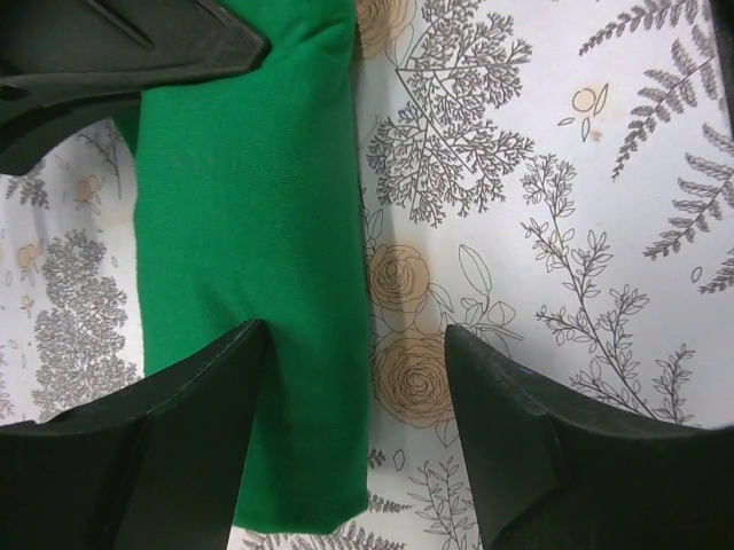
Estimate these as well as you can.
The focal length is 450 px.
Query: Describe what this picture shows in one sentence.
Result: A piece of green fabric hangs from a dark gripper above a white surface printed with flowers, ferns and leafy sprigs, with two black gripper fingers in the foreground.
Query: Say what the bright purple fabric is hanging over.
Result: The fabric is green, not purple, and it lies over a white surface with a botanical print.
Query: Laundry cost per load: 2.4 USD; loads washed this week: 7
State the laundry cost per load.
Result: The laundry cost per load is 2.4 USD.
Query: Estimate the distance from the camera to the surface at (562,79). (in cm)
Result: 15.2 cm.
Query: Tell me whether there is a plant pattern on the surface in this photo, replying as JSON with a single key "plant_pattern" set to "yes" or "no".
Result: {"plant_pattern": "yes"}
